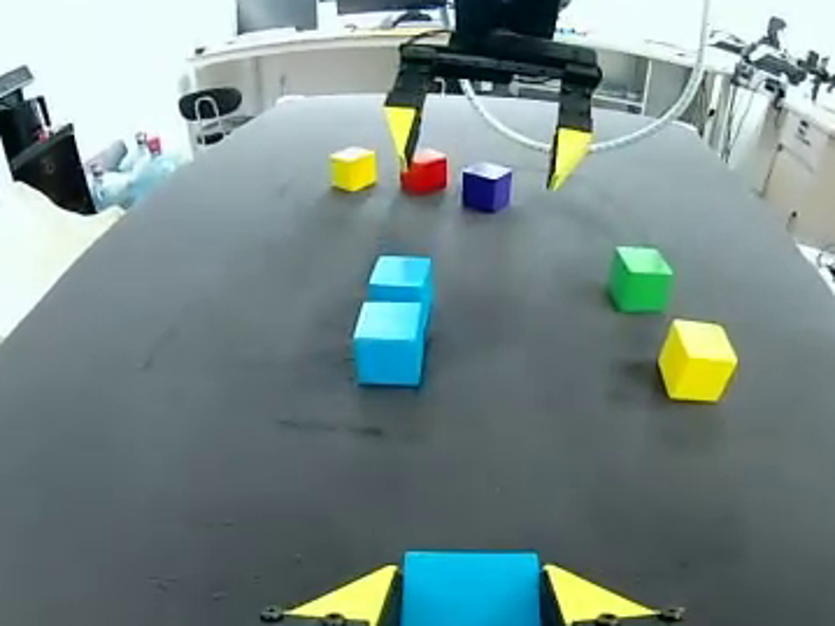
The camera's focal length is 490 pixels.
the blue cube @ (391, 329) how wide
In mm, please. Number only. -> 33
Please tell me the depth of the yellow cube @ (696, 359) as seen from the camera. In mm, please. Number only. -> 223
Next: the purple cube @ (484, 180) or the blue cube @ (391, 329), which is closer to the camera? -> blue cube
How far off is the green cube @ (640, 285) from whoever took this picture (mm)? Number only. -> 280
